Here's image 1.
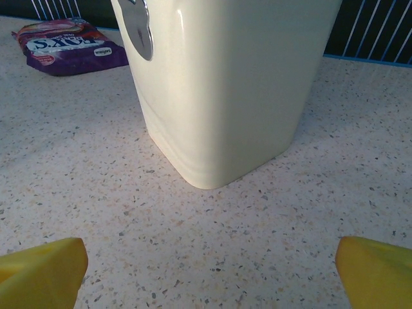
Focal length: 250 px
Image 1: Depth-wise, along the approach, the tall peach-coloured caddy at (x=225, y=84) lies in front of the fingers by 71 mm.
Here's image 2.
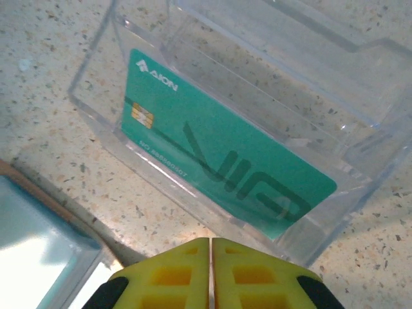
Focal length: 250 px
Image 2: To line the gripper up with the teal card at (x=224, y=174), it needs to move 6 mm right.
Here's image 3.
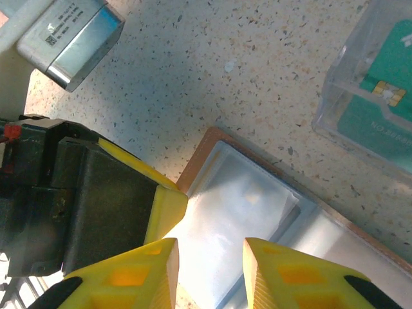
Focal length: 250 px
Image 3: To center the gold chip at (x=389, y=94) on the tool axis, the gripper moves 75 mm right and 49 mm up.
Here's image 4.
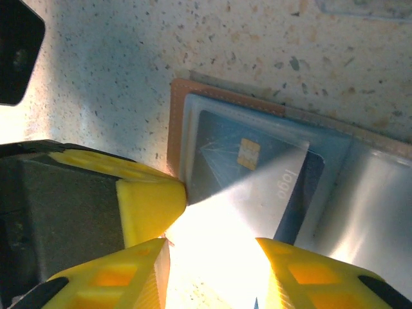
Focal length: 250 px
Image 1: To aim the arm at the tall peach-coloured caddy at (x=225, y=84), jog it 8 mm right and 47 mm up.
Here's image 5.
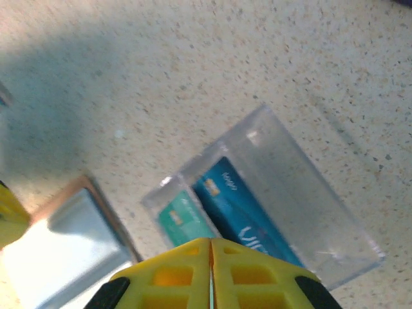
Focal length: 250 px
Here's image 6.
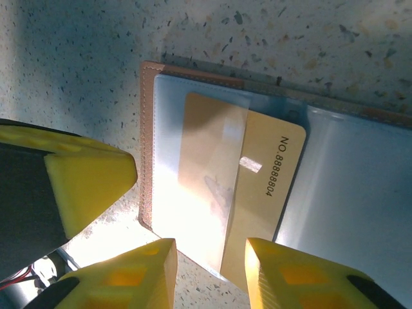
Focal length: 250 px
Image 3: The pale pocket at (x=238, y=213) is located 61 mm from the end effector's fingertips.
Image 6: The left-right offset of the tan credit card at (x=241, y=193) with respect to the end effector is 14 mm right.
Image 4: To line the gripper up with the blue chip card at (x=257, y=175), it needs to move 18 mm right.
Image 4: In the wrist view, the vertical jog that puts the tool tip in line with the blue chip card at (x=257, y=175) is 23 mm up.
